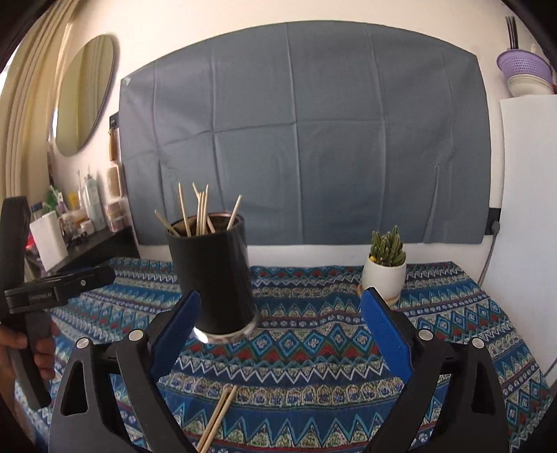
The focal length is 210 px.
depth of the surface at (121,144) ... 0.536 m
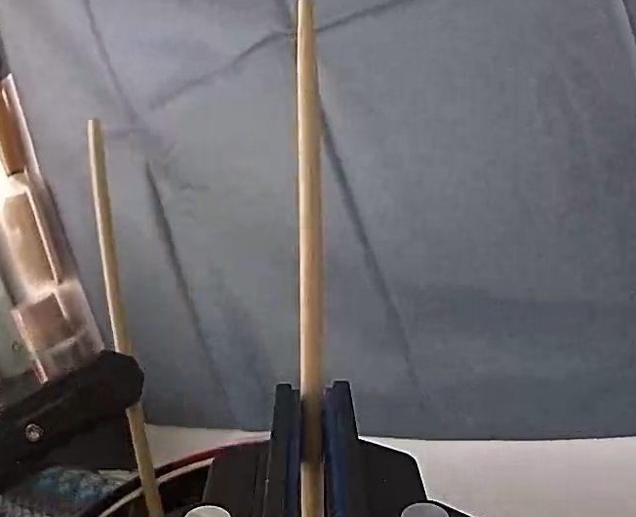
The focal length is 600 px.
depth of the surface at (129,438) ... 0.671 m
